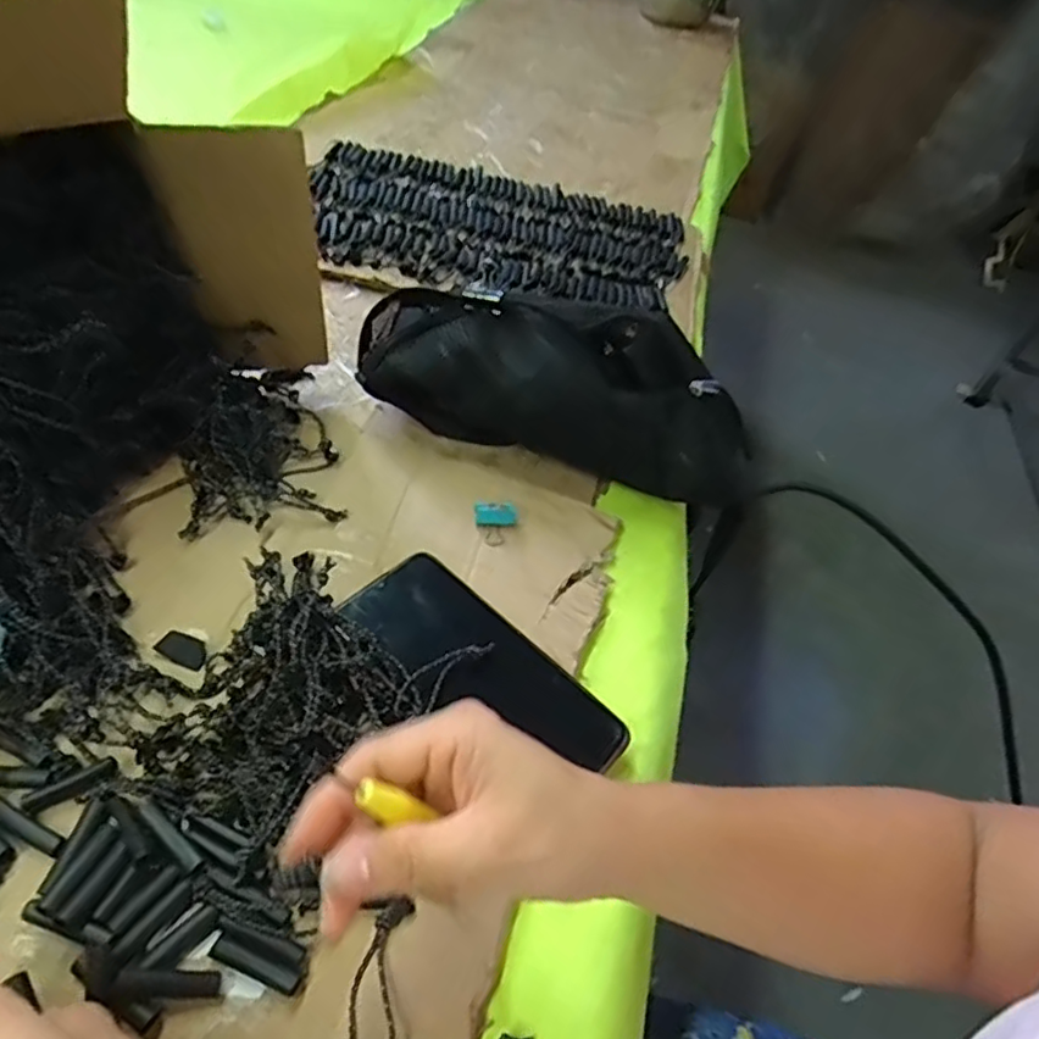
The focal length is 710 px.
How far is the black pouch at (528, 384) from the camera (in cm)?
49.4
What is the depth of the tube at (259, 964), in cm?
28.5
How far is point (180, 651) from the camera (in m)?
0.368
